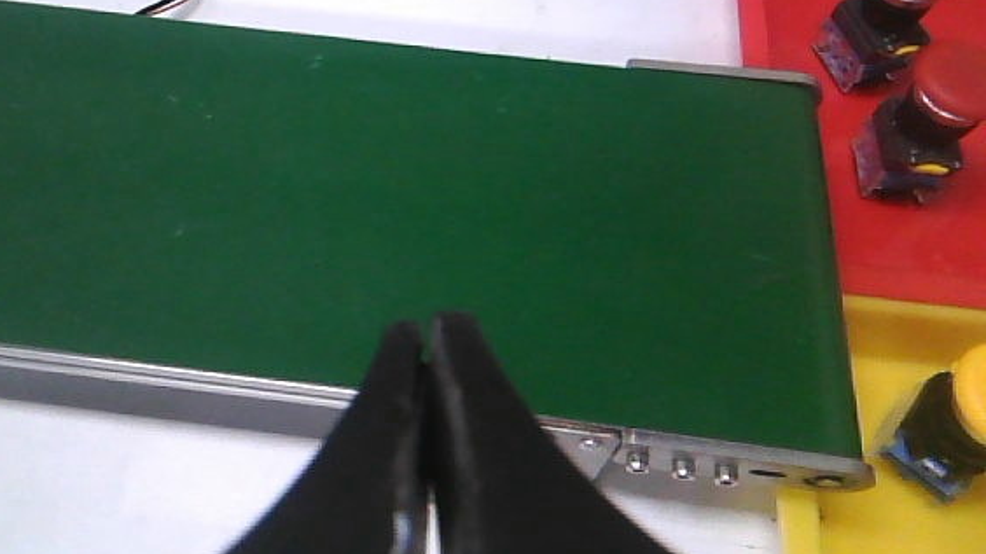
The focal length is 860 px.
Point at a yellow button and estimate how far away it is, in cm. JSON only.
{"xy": [969, 371], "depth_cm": 28.5}
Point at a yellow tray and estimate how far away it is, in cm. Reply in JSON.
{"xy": [890, 537], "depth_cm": 32.5}
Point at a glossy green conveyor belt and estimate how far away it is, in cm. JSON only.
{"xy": [98, 184], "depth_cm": 32.7}
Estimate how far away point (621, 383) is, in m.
0.288
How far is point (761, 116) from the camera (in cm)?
34.3
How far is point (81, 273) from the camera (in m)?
0.308
